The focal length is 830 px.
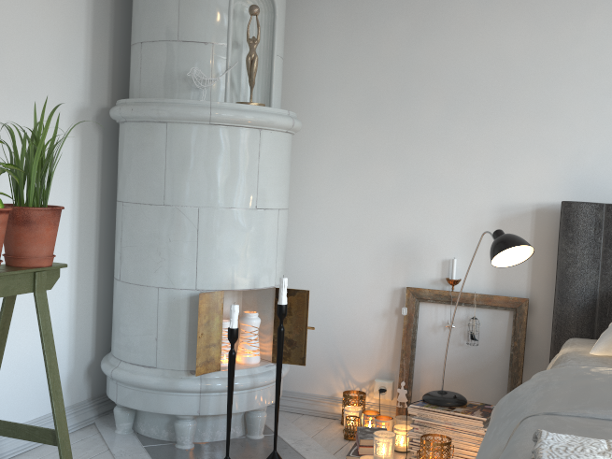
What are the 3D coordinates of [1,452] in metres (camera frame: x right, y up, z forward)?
(-1.10, -0.81, 3.06)

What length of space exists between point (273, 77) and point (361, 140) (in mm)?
546

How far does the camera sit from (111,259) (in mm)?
3675

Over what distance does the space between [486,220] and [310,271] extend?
841 millimetres

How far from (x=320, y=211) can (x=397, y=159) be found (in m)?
0.43

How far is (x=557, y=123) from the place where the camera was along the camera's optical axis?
336cm

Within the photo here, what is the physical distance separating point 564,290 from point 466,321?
0.48m

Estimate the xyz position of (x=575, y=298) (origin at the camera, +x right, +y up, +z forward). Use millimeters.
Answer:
(1060, -272, 3203)

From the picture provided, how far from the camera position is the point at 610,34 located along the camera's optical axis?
328cm

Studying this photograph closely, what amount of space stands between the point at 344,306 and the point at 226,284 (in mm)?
729

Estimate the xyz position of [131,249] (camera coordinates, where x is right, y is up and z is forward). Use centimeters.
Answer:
(-68, -8, 327)

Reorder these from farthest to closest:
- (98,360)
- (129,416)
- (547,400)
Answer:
(98,360) → (129,416) → (547,400)

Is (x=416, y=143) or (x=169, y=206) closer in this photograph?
(x=169, y=206)

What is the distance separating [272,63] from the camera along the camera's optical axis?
11.0ft

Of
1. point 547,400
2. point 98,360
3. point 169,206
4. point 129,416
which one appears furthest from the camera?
point 98,360

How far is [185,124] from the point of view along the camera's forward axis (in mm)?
3149

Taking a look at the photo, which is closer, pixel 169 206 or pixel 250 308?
pixel 169 206

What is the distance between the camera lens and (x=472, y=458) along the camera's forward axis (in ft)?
10.0

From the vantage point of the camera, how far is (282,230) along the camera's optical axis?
11.2 ft

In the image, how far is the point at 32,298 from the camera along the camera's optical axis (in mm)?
3221

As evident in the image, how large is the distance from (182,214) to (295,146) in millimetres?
826

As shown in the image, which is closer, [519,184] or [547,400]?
[547,400]

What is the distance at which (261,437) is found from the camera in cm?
340
